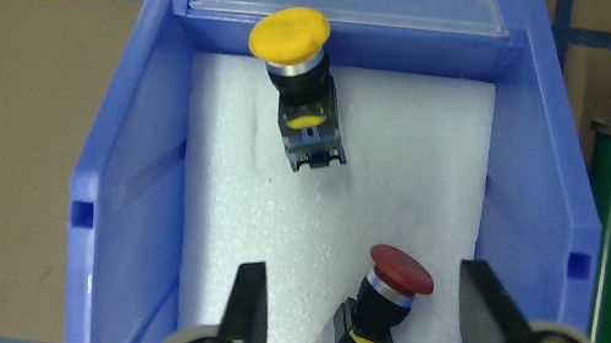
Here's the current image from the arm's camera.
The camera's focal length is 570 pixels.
**Question:** The white foam at 407,191 to the red button at 400,270, how far, in centimetres?
**Answer:** 5

**Question:** the yellow button at 287,38, width
I need it in centimetres.
**Answer:** 3

**Question:** In three-dimensional space, how far apart are the blue bin at 475,32 and the yellow button at 287,38, in centimetres?
**Answer:** 9

**Question:** Could you estimate how far the yellow button at 287,38 is from the camera, in centimetres?
**Answer:** 25

**Question:** If I'm looking through this camera, how far away is the white foam, in centimetres?
**Answer:** 33

